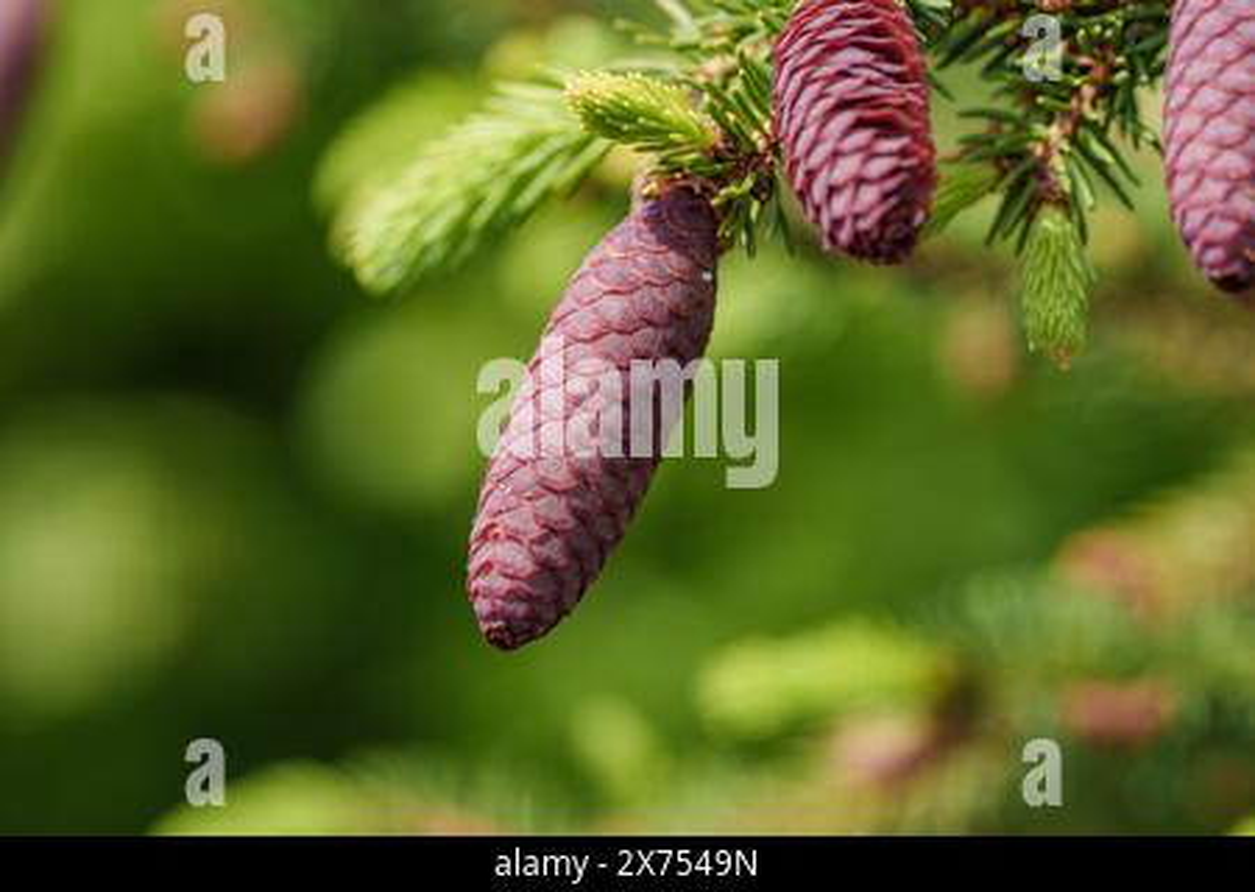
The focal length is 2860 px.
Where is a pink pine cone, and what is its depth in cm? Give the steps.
Location: (564, 480)
Edge pixels: (492, 642), (687, 190)
Size in pixels = sqrt((687 - 492)^2 + (642 - 190)^2) = 492 px
True size: about 5.9 cm
Depth = focal length * true size / size in pixels = 2860 * 5.9 / 492 = 34.3 cm
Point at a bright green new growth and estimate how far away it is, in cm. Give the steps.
Location: (472, 188)
Edge pixels: (355, 268), (575, 118)
Size in pixels = sqrt((575 - 355)^2 + (268 - 118)^2) = 266 px
True size: about 4.0 cm
Depth = focal length * true size / size in pixels = 2860 * 4.0 / 266 = 43.0 cm
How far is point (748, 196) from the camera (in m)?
0.365
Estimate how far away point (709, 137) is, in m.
0.367
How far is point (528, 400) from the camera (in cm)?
34.4
